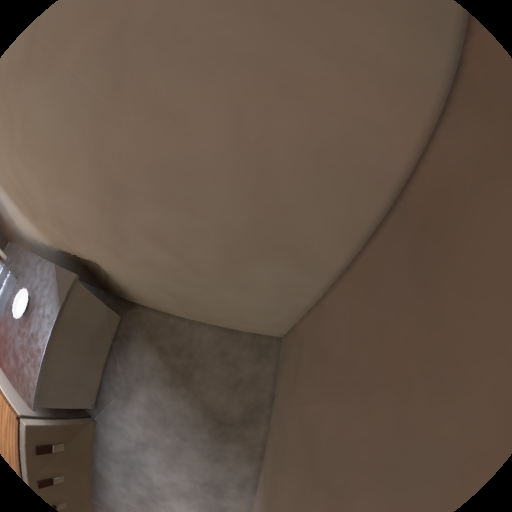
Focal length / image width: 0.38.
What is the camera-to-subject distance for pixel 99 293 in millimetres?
1697

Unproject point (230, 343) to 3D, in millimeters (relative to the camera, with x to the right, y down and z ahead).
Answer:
(-230, 791, 1633)

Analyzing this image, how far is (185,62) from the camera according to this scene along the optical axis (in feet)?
0.838

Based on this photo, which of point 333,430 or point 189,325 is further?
point 189,325

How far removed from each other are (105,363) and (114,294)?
2.478 feet

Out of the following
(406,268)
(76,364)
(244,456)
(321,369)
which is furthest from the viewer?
(244,456)

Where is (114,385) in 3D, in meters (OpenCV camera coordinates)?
(-1.314, 1.203, 1.187)

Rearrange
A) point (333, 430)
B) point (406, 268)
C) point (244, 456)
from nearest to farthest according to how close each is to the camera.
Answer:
point (406, 268), point (333, 430), point (244, 456)

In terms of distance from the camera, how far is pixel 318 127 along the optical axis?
14.09 inches

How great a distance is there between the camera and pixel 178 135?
41.2 cm

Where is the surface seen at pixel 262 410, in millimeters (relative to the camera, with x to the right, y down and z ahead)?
(55, 1307, 1290)

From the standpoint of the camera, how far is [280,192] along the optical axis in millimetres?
523

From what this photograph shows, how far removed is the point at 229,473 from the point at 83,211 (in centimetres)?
215.0

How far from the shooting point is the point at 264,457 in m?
0.996

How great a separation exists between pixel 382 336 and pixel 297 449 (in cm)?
76.7

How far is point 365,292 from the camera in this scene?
56.0 cm

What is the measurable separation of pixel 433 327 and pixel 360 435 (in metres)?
0.361

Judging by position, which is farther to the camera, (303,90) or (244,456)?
(244,456)

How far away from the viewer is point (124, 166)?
49.4 centimetres

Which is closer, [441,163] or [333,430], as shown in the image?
[441,163]

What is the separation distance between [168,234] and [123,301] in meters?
1.531

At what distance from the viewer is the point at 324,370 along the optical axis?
0.692 meters

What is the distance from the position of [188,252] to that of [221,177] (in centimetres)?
42.8
